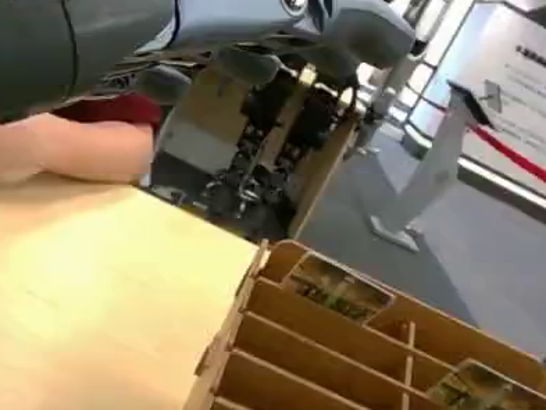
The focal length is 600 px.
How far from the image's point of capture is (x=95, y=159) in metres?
0.625

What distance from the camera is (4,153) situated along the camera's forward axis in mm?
529

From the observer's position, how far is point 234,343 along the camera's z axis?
0.316m

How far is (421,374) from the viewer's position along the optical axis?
34.1 centimetres

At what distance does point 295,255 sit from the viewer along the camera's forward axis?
0.345 m
